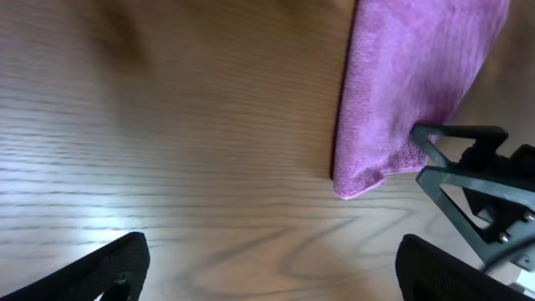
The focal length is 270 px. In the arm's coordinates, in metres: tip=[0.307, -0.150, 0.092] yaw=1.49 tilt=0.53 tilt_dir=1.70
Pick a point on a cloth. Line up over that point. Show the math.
Cloth: pixel (422, 41)
Going straight down, the gripper lands at: (191, 155)
Offset right in the picture ≈ 0.210 m
Offset up in the picture ≈ 0.075 m
Picture right, in the arm's axes = (cos(yaw), sin(yaw)) = (cos(1.49), sin(1.49)) = (0.081, 0.997)
Picture up, in the arm's axes = (-sin(yaw), cos(yaw)) = (-0.997, 0.081)
Move = offset right · picture right + offset up · picture up = 0.210 · (0.081, 0.997) + 0.075 · (-0.997, 0.081) = (-0.058, 0.215) m
Target = tip + move = (0.307, -0.150) + (-0.058, 0.215) = (0.249, 0.065) m
Distance to move = √((-0.058)² + 0.215²) = 0.223 m
Lined up before moving (within 0.02 m)? 0.223 ≥ 0.02, so no
